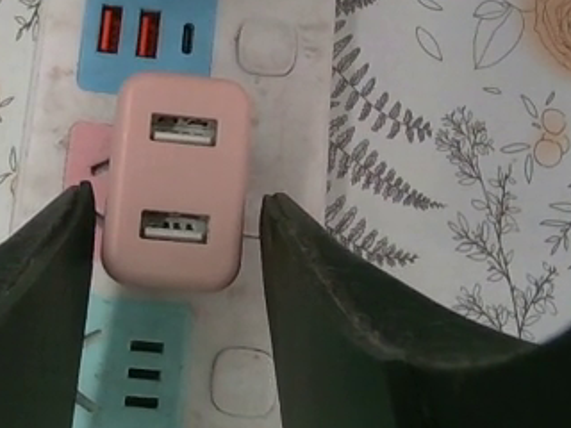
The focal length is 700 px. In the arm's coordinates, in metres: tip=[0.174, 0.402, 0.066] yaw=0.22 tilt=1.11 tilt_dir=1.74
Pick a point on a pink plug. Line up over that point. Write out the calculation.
Pink plug: pixel (177, 182)
Spot straight below the gripper: (175, 206)
Gap right in the picture ≈ -0.002 m
Gap up in the picture ≈ 0.002 m
Picture right, in the arm's axes = (cos(yaw), sin(yaw)) = (cos(0.22), sin(0.22)) = (0.976, 0.218)
Picture up, in the arm's axes = (-sin(yaw), cos(yaw)) = (-0.218, 0.976)
Move = gap right × picture right + gap up × picture up = -0.002 × (0.976, 0.218) + 0.002 × (-0.218, 0.976) = (-0.002, 0.002) m
Target = tip + move = (0.174, 0.402) + (-0.002, 0.002) = (0.172, 0.404) m
Distance to move = √((-0.002)² + 0.002²) = 0.003 m
Lined up already (within 0.02 m)? 0.003 < 0.02, so yes
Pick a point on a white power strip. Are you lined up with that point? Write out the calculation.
White power strip: pixel (297, 120)
Spot straight below the gripper: (175, 206)
Gap right in the picture ≈ 0.033 m
Gap up in the picture ≈ 0.025 m
Picture right, in the arm's axes = (cos(yaw), sin(yaw)) = (cos(0.22), sin(0.22)) = (0.976, 0.218)
Picture up, in the arm's axes = (-sin(yaw), cos(yaw)) = (-0.218, 0.976)
Move = gap right × picture right + gap up × picture up = 0.033 × (0.976, 0.218) + 0.025 × (-0.218, 0.976) = (0.027, 0.032) m
Target = tip + move = (0.174, 0.402) + (0.027, 0.032) = (0.201, 0.434) m
Distance to move = √(0.027² + 0.032²) = 0.042 m
Lined up (within 0.02 m)? 0.042 ≥ 0.02, so no
